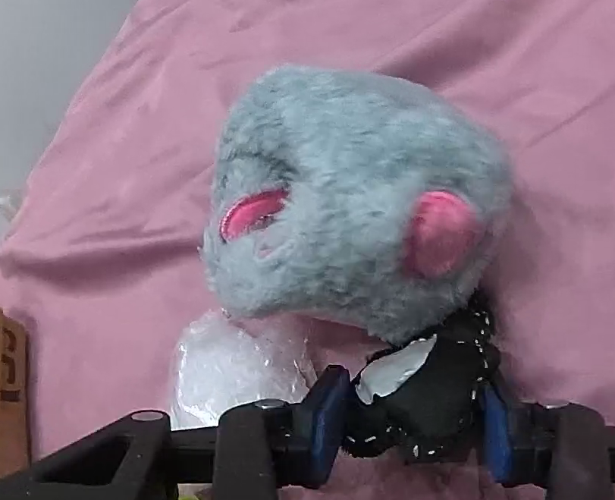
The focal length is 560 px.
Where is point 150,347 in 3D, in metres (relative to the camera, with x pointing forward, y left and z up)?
(0.257, 0.075, -0.045)

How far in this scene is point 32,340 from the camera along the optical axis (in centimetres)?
32.9

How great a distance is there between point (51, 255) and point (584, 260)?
30.3 cm

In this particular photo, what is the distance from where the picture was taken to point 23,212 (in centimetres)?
41.0

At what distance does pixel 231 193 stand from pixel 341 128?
4.6 centimetres

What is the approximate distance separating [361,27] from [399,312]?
0.18 metres

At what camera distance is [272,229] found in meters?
0.15

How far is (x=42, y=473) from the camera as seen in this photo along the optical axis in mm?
75

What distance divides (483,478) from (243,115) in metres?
0.12

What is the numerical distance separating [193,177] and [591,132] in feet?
0.63

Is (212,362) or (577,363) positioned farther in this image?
(212,362)

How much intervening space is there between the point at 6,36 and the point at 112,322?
1.22 m

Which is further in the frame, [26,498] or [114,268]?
[114,268]

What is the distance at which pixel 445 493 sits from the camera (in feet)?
0.48

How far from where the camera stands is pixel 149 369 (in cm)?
25.2

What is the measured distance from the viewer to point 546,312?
0.494 feet

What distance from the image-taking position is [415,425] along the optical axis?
0.396 ft

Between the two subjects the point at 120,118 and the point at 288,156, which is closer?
the point at 288,156

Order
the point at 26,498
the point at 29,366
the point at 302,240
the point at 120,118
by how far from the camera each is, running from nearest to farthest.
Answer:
the point at 26,498
the point at 302,240
the point at 29,366
the point at 120,118

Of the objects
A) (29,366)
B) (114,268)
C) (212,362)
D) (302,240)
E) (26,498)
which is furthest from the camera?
(29,366)

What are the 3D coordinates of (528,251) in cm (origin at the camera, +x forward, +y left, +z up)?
(16.4, -6.7, -0.1)

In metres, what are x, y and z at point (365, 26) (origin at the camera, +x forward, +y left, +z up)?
(0.262, -0.026, 0.109)

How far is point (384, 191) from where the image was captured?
126 millimetres
